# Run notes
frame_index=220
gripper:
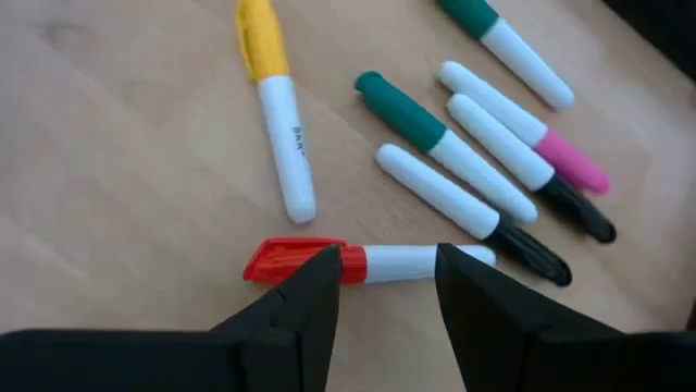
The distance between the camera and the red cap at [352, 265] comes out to 12.0 centimetres.
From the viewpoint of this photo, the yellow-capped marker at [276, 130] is 12.8 centimetres away.
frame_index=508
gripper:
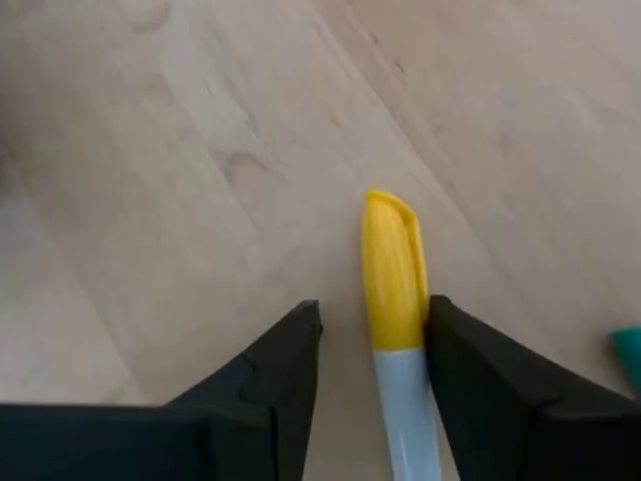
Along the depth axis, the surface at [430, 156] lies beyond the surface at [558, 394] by 4.1 centimetres.
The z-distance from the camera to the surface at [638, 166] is 9.9 centimetres.
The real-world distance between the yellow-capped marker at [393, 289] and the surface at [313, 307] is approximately 1.9 centimetres.
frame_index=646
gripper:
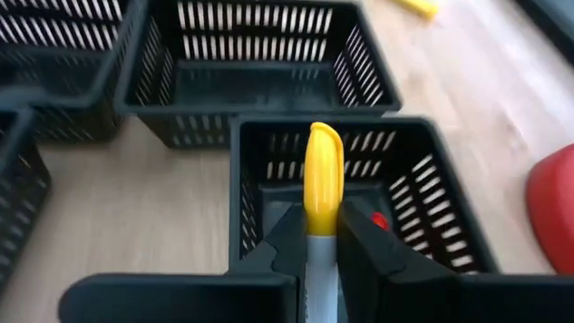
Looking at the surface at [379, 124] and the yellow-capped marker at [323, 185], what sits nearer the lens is the yellow-capped marker at [323, 185].
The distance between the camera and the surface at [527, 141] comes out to 24.0 centimetres.
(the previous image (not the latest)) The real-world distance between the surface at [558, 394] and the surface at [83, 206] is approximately 10.5 centimetres.
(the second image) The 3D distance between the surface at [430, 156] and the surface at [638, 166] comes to 4.8 centimetres.
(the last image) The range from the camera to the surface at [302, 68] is 24.6 centimetres.
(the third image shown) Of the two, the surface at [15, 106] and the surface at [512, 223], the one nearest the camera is the surface at [15, 106].
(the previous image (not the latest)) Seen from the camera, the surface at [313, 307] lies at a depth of 9.9 centimetres.
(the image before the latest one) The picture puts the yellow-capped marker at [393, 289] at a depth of 9.5 centimetres.
